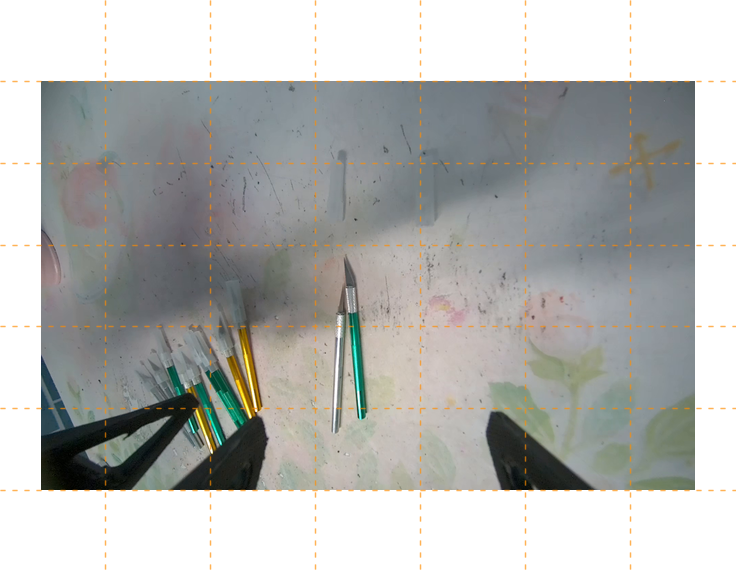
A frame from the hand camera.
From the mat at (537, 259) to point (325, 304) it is 0.163 metres.
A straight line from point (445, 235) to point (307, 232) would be 0.117 metres long.
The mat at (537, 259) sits 0.146 metres from the camera.
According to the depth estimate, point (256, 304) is 0.243 metres from the camera.
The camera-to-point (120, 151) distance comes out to 0.269 metres.
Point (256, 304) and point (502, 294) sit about 0.227 metres from each other.
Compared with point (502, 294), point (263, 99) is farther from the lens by 0.034 metres.
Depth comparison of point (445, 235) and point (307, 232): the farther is point (307, 232).
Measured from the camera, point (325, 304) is 0.212 metres away.
